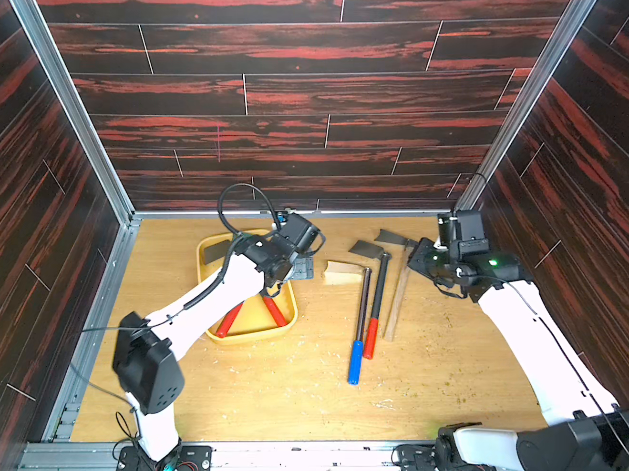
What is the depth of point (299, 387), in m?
0.862
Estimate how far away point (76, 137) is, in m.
0.980
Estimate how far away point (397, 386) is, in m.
0.863
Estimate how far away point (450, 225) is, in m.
0.592
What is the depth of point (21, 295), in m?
0.768
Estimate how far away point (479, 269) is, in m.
0.514
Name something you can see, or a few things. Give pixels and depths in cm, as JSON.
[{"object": "dark hoe red grip", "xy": [369, 248], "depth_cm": 110.2}]
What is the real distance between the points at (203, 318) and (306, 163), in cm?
73.5
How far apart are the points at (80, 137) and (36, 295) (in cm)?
45.8
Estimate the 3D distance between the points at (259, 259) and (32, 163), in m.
0.617
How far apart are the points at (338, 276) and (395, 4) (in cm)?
70.6
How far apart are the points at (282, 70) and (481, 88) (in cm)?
52.3
